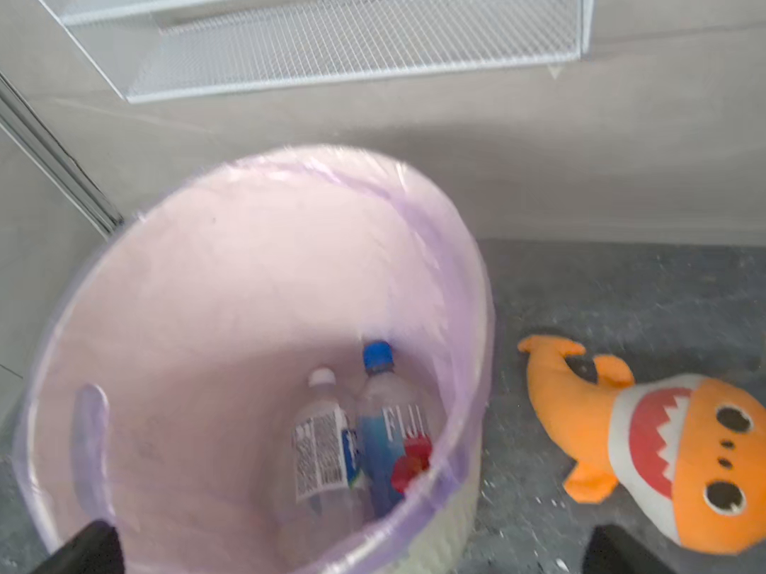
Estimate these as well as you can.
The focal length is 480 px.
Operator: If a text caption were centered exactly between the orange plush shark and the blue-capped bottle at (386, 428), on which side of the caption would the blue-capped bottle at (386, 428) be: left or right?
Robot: left
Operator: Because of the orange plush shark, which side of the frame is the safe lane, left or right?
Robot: left
